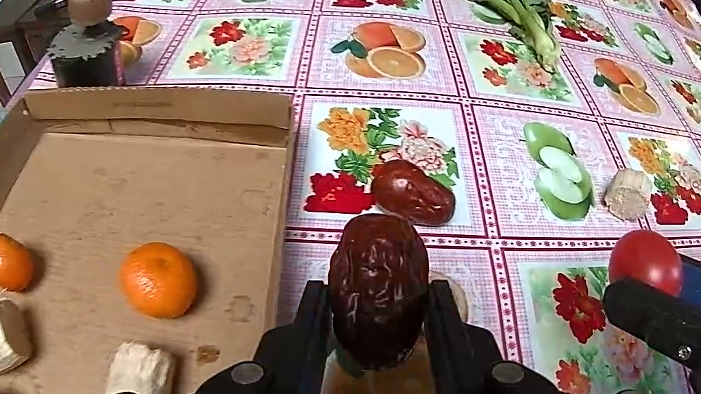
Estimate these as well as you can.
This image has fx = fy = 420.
Input: In the photo, is the cardboard box near (x=86, y=176) right or left of the wrinkled dark red date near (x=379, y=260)?
A. left
B. right
Output: A
Input: does moving the cardboard box near (x=86, y=176) to the wrinkled dark red date mean bringing it closer to the camera or farther from the camera?
A. farther
B. closer
Output: B
Input: Is the wrinkled dark red date more than 6 cm in width?
A. Yes
B. No
Output: B
Input: On screen, must the wrinkled dark red date move down or up to reach the cardboard box near (x=86, y=176)?
A. down
B. up
Output: B
